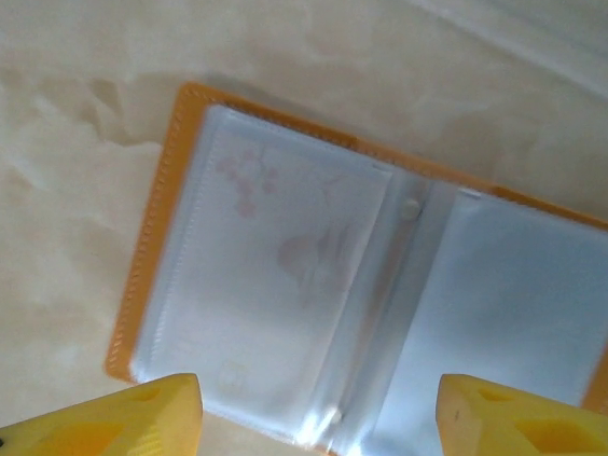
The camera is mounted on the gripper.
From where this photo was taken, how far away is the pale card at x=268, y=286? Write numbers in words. Thirteen centimetres.
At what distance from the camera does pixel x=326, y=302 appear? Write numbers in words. Thirteen centimetres.
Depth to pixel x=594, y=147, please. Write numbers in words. Twelve centimetres.
